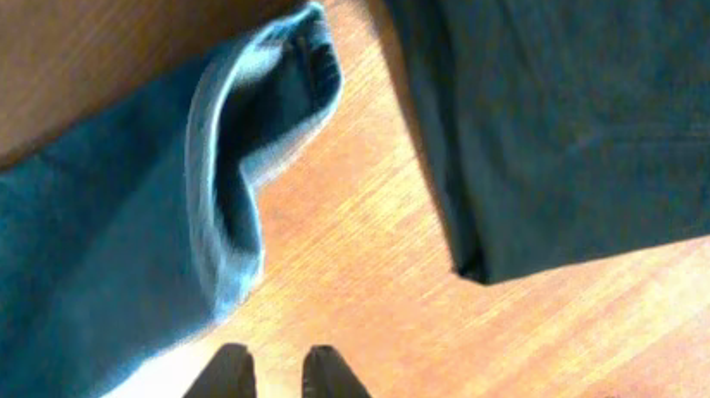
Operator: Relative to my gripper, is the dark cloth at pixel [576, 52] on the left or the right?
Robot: right
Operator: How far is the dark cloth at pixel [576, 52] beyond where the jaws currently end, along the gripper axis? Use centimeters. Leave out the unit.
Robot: 11.9
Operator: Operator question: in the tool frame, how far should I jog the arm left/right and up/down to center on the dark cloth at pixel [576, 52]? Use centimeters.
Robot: 10.2 to the right; 2.8 up
